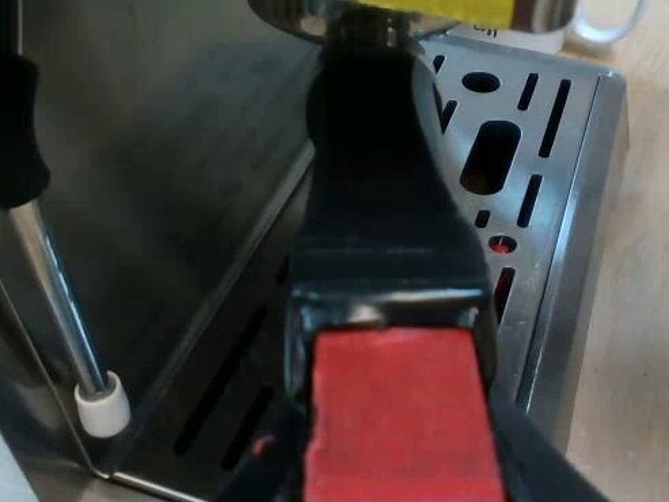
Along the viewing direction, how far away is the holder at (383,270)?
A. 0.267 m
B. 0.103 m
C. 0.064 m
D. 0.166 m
B. 0.103 m
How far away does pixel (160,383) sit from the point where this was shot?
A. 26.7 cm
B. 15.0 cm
A. 26.7 cm
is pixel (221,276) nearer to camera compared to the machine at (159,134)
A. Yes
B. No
B. No
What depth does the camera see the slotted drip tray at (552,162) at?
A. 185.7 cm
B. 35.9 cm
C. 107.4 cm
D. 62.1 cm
B. 35.9 cm
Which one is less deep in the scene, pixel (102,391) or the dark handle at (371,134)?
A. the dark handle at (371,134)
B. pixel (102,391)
A. the dark handle at (371,134)
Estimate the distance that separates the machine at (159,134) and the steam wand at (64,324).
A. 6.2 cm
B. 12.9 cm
A. 6.2 cm
